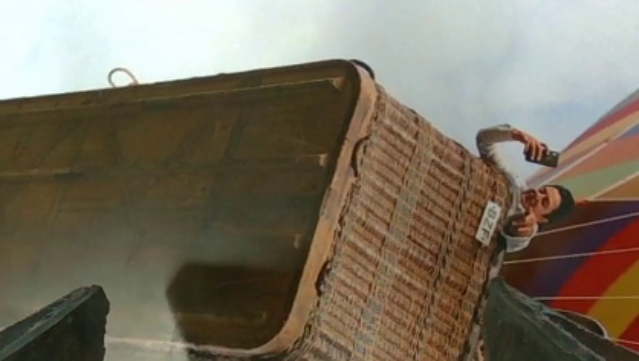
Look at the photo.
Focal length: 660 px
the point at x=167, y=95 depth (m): 0.169
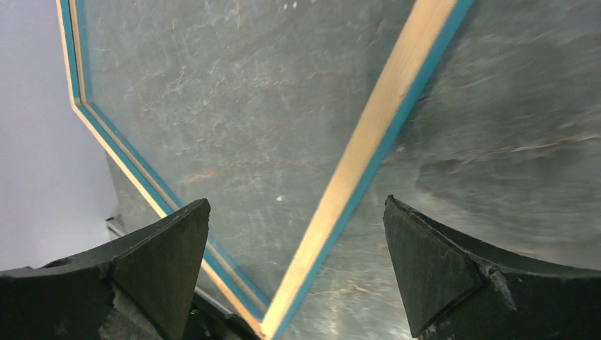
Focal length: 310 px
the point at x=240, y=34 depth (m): 0.213
